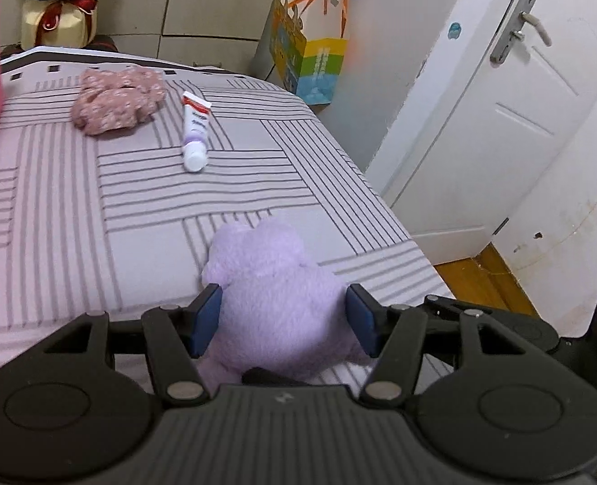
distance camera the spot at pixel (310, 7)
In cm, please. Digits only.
61.1
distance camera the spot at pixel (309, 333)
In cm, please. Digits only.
15.1
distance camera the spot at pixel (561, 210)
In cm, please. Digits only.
109.8
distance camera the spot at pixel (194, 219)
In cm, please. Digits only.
23.5
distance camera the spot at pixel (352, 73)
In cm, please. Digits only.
69.7
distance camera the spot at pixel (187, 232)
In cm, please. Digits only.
22.6
